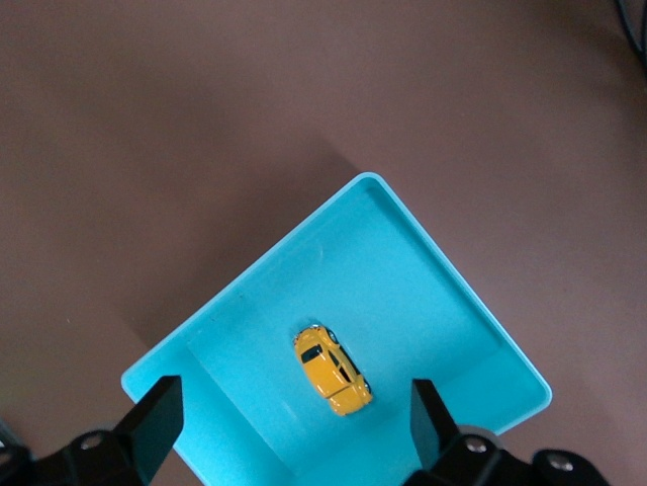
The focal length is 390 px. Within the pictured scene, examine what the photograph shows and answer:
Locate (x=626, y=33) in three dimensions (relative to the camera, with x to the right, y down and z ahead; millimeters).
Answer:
(268, -188, 348)

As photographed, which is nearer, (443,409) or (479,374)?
(443,409)

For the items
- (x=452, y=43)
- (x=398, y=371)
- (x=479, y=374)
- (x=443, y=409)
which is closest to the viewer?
(x=443, y=409)

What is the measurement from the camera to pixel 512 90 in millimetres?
370

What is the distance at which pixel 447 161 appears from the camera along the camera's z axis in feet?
1.28

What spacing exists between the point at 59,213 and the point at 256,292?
26.5 cm

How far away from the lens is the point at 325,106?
1.317 ft

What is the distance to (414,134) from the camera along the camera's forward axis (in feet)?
1.28

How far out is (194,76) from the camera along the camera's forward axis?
1.375 feet

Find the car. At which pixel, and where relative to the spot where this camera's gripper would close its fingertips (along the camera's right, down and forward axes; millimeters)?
(333, 370), offset (18, 71, 246)

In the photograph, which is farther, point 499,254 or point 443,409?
point 499,254

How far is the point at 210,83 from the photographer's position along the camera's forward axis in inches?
16.43

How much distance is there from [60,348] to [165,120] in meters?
0.33

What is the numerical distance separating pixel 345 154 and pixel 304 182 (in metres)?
0.05

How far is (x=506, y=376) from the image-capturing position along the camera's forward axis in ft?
1.21

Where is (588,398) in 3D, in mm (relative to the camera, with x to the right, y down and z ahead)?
(275, 161, 405)

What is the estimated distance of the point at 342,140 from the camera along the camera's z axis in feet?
1.33

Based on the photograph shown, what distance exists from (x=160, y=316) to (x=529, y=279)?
1.376ft

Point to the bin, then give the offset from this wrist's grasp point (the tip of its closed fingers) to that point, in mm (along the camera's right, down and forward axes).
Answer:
(425, 305), offset (117, 5, 253)
